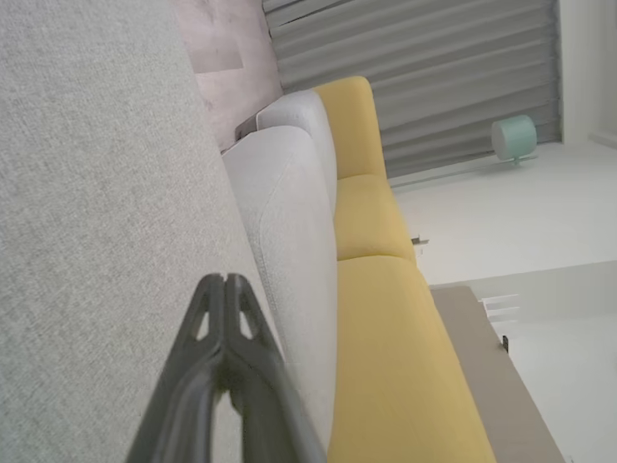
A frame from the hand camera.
1. Is point (494, 430) more distant from the camera than 0.54 m?
yes
2. Does point (255, 232) appear deeper in the image than point (611, 65)?
no
3. what depth is point (599, 355) at
Answer in a sentence.
The photo places point (599, 355) at a depth of 1.84 m.
